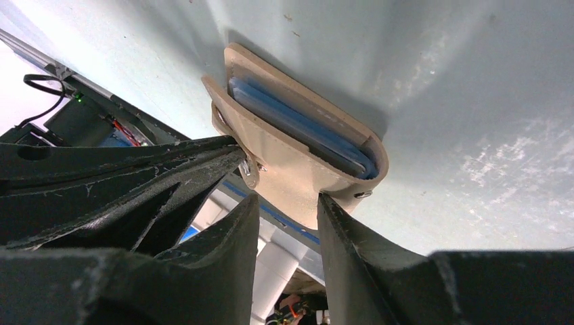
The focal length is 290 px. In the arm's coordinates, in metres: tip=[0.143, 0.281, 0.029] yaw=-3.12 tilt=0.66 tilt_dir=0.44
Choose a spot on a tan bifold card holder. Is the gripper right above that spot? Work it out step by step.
Tan bifold card holder: pixel (285, 172)
Where the gripper would land: (290, 194)
Gap right in the image ≈ -0.003 m
Gap up in the image ≈ 0.024 m
Image right, in the arm's axes = (cos(yaw), sin(yaw)) = (cos(-3.12), sin(-3.12)) = (-1.000, -0.022)
Image up, in the arm's axes = (-sin(yaw), cos(yaw)) = (0.022, -1.000)
Move = gap right × image right + gap up × image up = -0.003 × (-1.000, -0.022) + 0.024 × (0.022, -1.000) = (0.004, -0.024) m
Goal = tip + move = (0.143, 0.281) + (0.004, -0.024) = (0.147, 0.257) m
Distance to move = √(0.004² + (-0.024)²) = 0.024 m
Lined up (within 0.02 m)? 0.024 ≥ 0.02, so no
